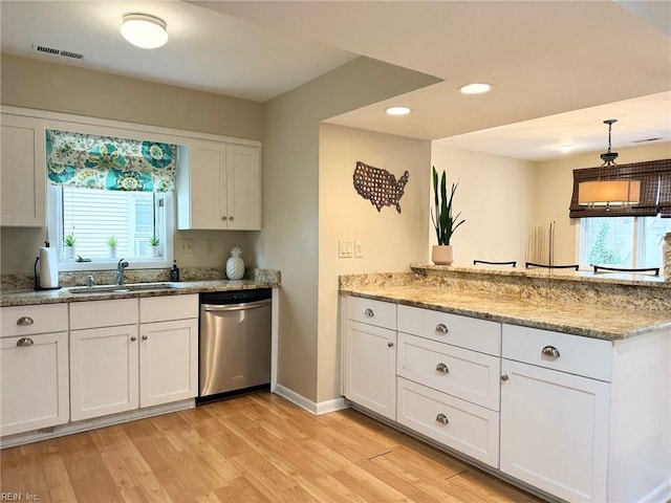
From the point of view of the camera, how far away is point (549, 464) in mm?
2041

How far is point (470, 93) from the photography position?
246cm

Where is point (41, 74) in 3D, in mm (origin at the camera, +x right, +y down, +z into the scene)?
(-1859, -1117, 2910)

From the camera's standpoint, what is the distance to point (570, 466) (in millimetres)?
1969

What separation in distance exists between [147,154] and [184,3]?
1614 mm

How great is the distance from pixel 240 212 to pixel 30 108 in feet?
5.01

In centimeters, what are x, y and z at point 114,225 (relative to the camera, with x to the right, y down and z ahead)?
(-171, -20, 356)

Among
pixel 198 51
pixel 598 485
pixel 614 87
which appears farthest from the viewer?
pixel 198 51

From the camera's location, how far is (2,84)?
110 inches

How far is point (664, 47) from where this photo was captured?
1.83m

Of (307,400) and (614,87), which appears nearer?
(614,87)

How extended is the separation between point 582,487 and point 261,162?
3045 mm

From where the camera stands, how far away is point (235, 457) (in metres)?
2.56

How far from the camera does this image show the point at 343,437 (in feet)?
9.32

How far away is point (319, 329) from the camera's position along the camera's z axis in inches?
127

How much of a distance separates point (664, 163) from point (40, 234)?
636 cm

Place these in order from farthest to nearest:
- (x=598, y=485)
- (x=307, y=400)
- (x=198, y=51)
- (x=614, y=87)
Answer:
(x=307, y=400)
(x=198, y=51)
(x=614, y=87)
(x=598, y=485)

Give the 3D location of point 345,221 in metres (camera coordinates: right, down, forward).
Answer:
(0.07, -0.21, 3.29)

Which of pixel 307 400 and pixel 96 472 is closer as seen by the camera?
pixel 96 472

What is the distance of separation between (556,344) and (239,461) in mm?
1736

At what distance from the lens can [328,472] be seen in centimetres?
241

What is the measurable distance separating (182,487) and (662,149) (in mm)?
6186

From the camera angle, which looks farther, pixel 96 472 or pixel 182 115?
pixel 182 115
